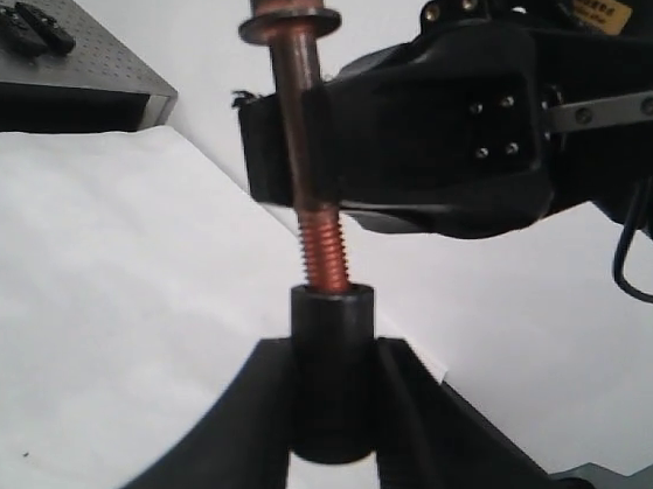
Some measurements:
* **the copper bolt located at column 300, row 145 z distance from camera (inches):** 4.4
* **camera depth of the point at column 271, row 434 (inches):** 3.5
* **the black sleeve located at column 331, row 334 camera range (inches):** 4.3
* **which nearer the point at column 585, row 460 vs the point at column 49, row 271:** point at column 49, row 271
